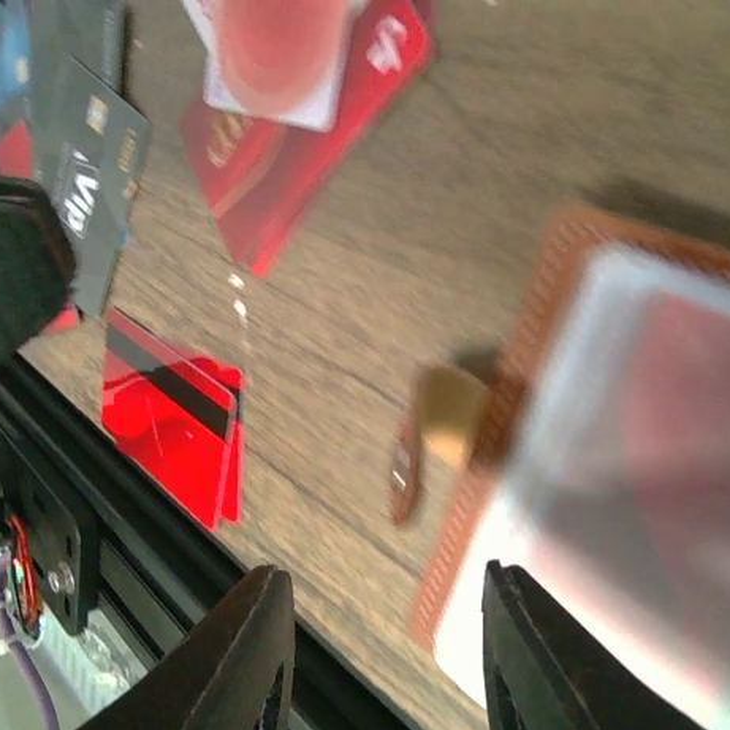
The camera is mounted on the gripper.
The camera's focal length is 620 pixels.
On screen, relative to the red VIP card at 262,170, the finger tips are lower.
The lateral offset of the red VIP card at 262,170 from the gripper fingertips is 35 mm left.
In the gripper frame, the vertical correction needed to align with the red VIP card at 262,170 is 52 mm up.
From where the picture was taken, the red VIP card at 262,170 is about 171 mm away.
